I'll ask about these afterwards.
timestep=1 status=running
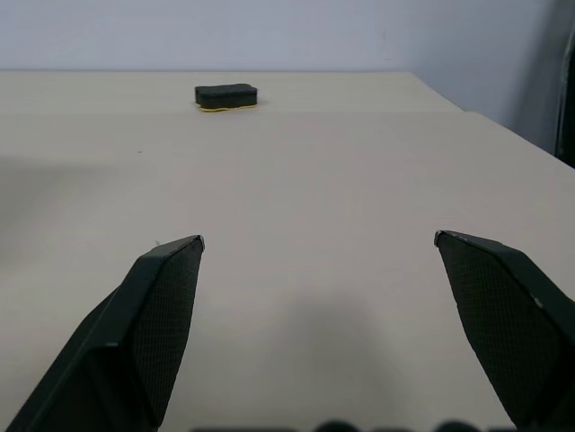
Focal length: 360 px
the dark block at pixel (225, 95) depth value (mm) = 402
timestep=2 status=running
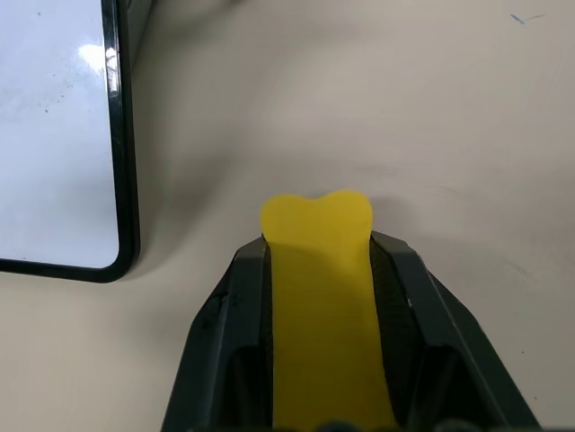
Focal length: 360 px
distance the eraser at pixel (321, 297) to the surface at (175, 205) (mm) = 63
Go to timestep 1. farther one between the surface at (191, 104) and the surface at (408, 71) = surface at (408, 71)
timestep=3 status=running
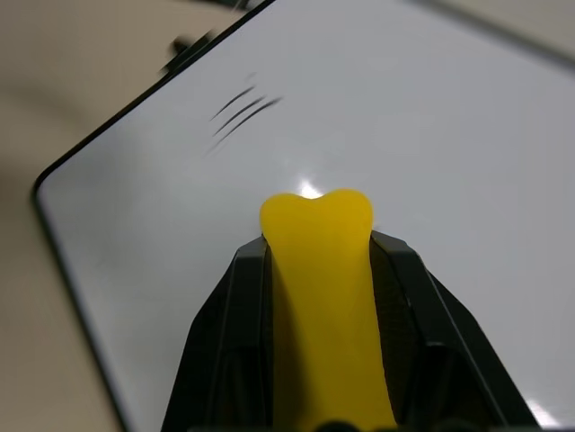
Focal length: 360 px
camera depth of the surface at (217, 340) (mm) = 63
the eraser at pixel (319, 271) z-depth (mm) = 92
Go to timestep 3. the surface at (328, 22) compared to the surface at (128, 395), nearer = surface at (128, 395)
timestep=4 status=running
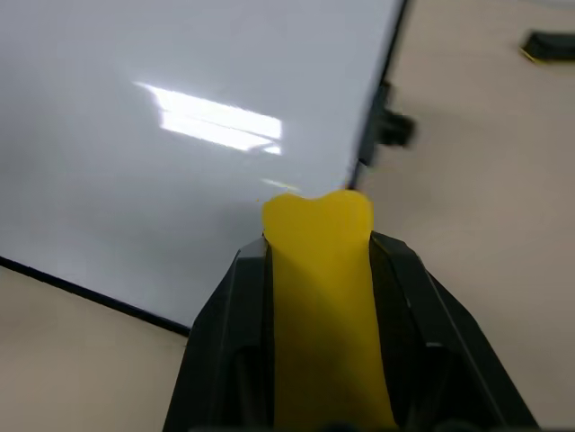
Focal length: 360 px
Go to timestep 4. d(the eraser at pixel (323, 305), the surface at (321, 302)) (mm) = 1
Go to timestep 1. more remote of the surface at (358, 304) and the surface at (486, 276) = surface at (358, 304)
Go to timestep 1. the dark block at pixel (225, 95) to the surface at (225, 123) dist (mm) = 46
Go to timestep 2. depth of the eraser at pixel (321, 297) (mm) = 87
